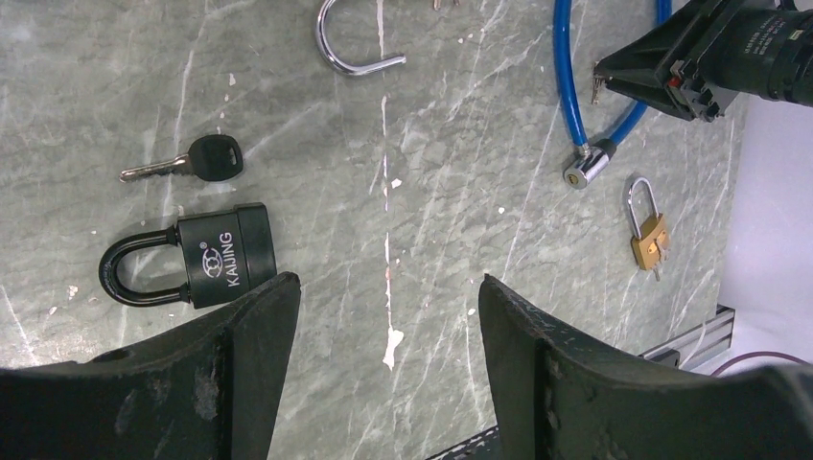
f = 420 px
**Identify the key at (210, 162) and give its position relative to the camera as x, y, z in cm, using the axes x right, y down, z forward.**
(-11.3, -4.1, 23.8)

